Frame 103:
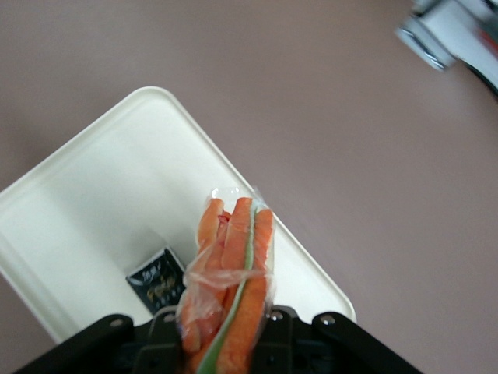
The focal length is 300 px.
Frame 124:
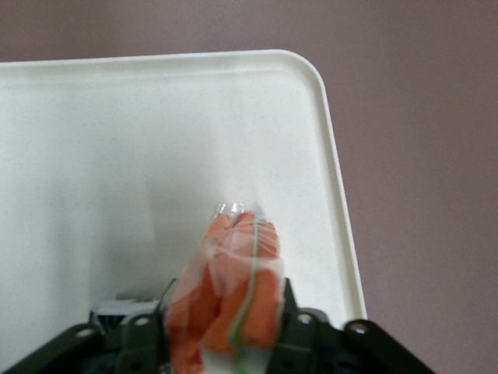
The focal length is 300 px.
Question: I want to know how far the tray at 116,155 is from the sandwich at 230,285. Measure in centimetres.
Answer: 14.0 cm.

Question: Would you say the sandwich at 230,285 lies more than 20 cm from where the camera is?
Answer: No.

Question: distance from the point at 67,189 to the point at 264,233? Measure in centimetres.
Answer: 13.8 cm.

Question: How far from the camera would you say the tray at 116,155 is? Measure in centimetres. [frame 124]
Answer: 20.8 cm.

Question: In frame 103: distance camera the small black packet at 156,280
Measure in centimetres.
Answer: 31.9 cm.

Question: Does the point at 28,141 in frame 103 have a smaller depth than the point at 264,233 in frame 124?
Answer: No.

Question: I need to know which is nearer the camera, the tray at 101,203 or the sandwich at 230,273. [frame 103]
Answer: The sandwich.

